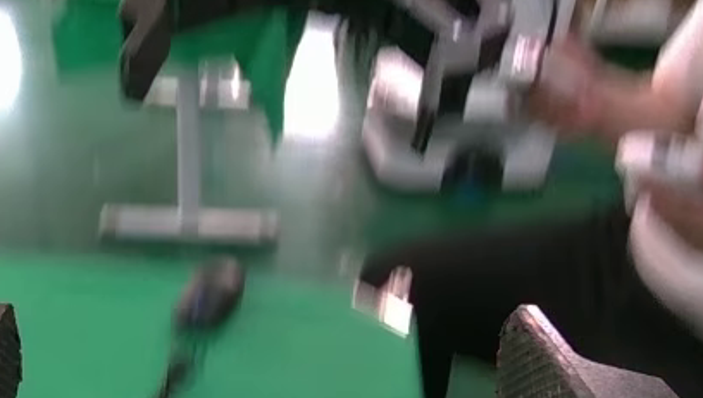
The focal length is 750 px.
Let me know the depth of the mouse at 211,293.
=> The depth is 0.76 m.
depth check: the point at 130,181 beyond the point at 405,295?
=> Yes.
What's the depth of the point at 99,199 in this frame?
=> It's 2.26 m away.
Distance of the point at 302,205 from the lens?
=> Maybe 2.29 m.
